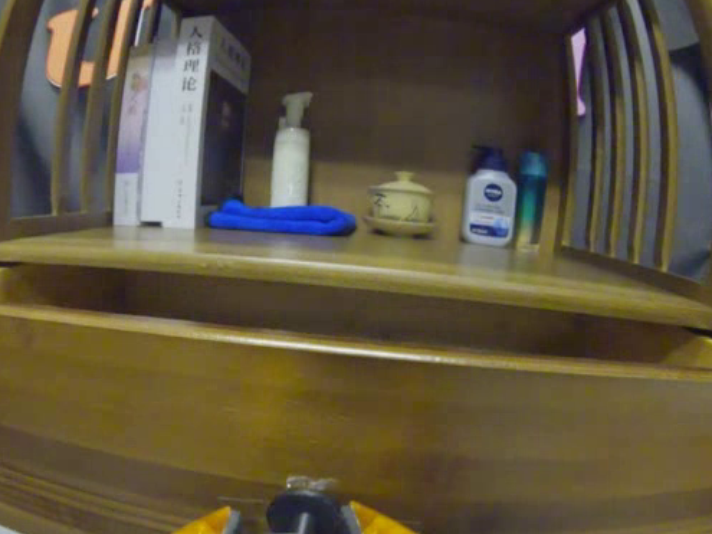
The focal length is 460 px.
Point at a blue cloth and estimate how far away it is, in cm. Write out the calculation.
Pixel: (289, 218)
Endpoints: (215, 212), (356, 224)
Size in the image = sqrt((356 - 215)^2 + (224 - 212)^2) = 142 px
Physical size: about 14.4 cm
Depth = focal length * physical size / size in the image = 460 * 14.4 / 142 = 46.6 cm
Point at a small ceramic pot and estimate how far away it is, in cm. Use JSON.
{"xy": [397, 200], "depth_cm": 48.9}
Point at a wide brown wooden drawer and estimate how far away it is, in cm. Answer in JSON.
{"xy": [97, 402], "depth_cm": 15.0}
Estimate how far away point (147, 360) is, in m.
0.142
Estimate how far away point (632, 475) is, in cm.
13.2
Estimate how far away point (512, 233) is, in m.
0.538
